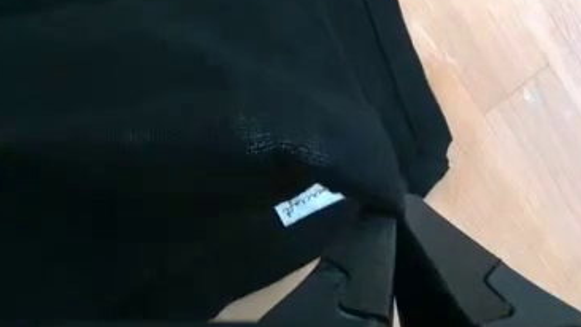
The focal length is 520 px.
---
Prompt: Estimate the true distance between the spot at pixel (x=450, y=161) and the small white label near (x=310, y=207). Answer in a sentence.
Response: The segment joining the spot at pixel (x=450, y=161) and the small white label near (x=310, y=207) has a length of 62 mm.

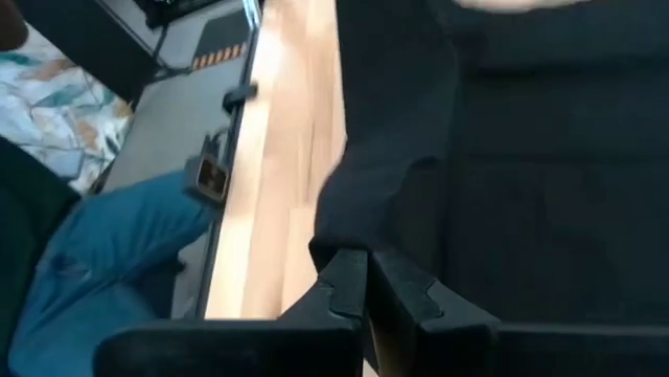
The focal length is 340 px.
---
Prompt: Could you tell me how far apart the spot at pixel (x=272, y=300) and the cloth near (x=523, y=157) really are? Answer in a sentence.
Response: The real-world distance between the spot at pixel (x=272, y=300) and the cloth near (x=523, y=157) is approximately 270 mm.

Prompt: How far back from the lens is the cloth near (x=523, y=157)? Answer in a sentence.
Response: The distance from the camera to the cloth near (x=523, y=157) is 302 mm.

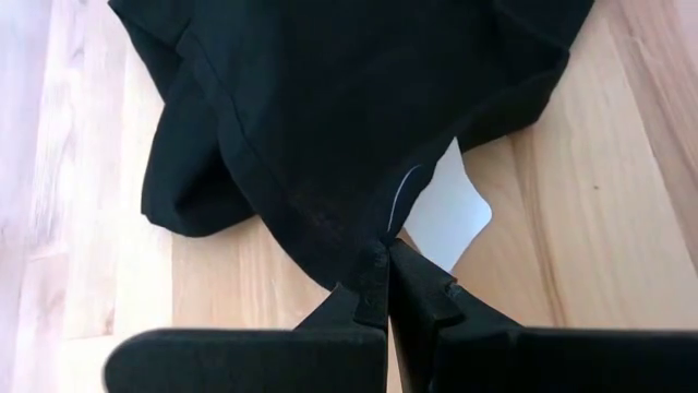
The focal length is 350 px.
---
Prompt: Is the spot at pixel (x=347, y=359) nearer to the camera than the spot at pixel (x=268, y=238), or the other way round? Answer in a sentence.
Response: Comparing how far the spot at pixel (x=268, y=238) and the spot at pixel (x=347, y=359) are from the camera, the nearer is the spot at pixel (x=347, y=359).

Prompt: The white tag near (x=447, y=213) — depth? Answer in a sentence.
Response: The white tag near (x=447, y=213) sits 155 mm from the camera.

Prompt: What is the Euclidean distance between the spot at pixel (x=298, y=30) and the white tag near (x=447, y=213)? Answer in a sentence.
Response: The direct distance between the spot at pixel (x=298, y=30) and the white tag near (x=447, y=213) works out to 117 mm.

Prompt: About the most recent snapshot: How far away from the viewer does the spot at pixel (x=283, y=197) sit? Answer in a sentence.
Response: In camera coordinates, the spot at pixel (x=283, y=197) has a depth of 173 mm.

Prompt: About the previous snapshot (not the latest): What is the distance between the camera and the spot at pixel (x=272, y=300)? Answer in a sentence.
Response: The depth of the spot at pixel (x=272, y=300) is 331 mm.

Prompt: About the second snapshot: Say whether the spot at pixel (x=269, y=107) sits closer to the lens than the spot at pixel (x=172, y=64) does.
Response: Yes

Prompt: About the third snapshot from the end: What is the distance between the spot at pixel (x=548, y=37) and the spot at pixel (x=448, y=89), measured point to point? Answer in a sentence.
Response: The real-world distance between the spot at pixel (x=548, y=37) and the spot at pixel (x=448, y=89) is approximately 65 mm.

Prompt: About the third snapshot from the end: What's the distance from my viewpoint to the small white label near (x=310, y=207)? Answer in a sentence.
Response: Along the camera's viewing axis, the small white label near (x=310, y=207) is 170 mm out.

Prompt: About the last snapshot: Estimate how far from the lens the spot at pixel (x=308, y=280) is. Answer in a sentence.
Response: The depth of the spot at pixel (x=308, y=280) is 182 mm.

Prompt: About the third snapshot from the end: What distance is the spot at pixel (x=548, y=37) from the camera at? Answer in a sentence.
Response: Along the camera's viewing axis, the spot at pixel (x=548, y=37) is 220 mm out.

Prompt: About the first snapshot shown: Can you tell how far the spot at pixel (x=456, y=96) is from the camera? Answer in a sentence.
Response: By my estimate, the spot at pixel (x=456, y=96) is 200 mm from the camera.

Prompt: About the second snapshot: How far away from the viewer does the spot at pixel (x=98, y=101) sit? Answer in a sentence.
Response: Seen from the camera, the spot at pixel (x=98, y=101) lies at a depth of 1803 mm.

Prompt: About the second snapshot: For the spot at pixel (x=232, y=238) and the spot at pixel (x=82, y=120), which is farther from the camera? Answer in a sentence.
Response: Between the spot at pixel (x=232, y=238) and the spot at pixel (x=82, y=120), the more distant from the lens is the spot at pixel (x=82, y=120).

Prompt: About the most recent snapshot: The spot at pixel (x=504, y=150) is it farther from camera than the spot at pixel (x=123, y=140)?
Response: No

